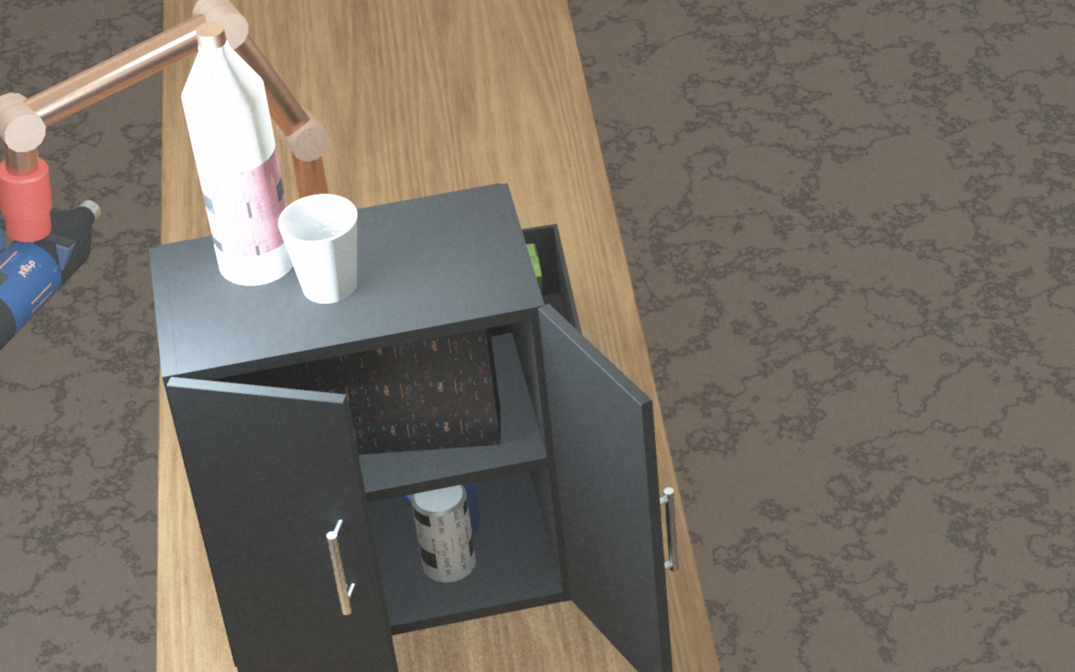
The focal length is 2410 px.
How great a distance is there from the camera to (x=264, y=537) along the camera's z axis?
269.8 centimetres

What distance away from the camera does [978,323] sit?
167.08 inches

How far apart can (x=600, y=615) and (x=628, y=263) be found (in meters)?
1.678

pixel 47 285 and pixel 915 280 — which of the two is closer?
pixel 47 285

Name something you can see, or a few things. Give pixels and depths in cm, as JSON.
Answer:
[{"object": "cup", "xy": [322, 245], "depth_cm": 258.8}, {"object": "can", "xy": [444, 533], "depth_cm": 287.6}]

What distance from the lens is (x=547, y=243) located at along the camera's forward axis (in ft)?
10.832

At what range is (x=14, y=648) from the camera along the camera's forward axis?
3851mm

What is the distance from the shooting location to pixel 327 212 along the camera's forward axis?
8.717 feet

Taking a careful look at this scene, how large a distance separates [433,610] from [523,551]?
141 millimetres

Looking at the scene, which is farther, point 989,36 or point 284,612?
point 989,36

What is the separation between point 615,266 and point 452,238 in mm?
707

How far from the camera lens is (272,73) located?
326.6cm

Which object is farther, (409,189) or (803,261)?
(803,261)

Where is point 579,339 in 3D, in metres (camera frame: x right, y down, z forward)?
(0.044, 0.004, 2.571)

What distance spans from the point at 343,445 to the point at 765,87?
2449mm

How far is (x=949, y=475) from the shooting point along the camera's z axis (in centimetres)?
396.3

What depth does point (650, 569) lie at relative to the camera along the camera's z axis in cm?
265.0

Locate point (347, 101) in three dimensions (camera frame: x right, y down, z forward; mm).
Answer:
(-297, -367, 3768)
